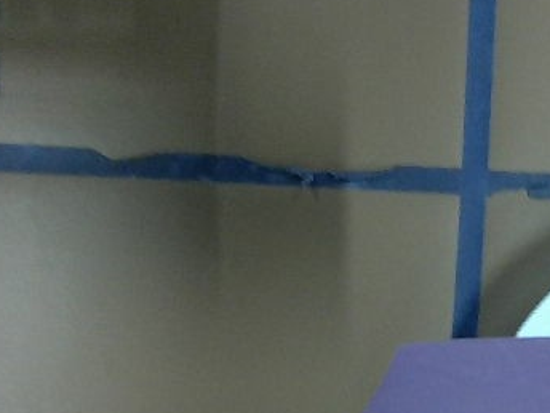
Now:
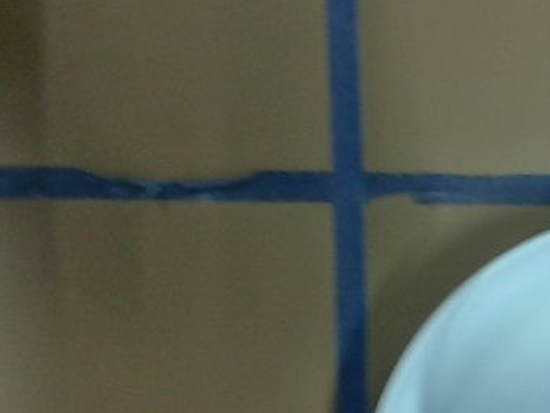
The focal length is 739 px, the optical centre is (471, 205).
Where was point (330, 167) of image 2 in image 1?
[459, 165]
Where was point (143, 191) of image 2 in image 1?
[297, 178]
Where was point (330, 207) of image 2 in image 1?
[457, 198]
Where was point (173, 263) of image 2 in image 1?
[321, 241]
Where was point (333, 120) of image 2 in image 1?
[465, 124]
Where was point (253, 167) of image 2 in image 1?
[394, 162]
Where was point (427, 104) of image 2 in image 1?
[546, 114]
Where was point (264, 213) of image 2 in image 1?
[401, 202]
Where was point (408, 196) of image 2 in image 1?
[524, 192]
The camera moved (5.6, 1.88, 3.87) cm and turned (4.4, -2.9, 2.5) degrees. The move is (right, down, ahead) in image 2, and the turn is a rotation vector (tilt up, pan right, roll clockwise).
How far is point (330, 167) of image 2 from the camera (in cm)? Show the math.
In image 1: (459, 165)
Lens distortion: small
Without the rotation = (459, 165) rotated by (-4.4, 2.9, -2.5) degrees = (496, 222)
Shift in x = 496 − 330 = 166 px
Pixels from centre = 496 − 471 = 25 px
Depth = (focal length × move right − pixels from centre × move ahead) / shift = (739 × 5.6 − 25 × 3.87) / 166 = (4138.4 − 96.75) / 166 = 4041.65 / 166 = 24.3 cm
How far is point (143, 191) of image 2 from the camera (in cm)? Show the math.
In image 1: (297, 178)
Lens distortion: small
Without the rotation = (297, 178) rotated by (-4.4, 2.9, -2.5) degrees = (336, 241)
Shift in x = 336 − 143 = 193 px
Pixels from centre = 336 − 471 = -135 px
Depth = (focal length × move right − pixels from centre × move ahead) / shift = (739 × 5.6 − (-135) × 3.87) / 193 = (4138.4 − (-522.45)) / 193 = 4660.85 / 193 = 24.1 cm
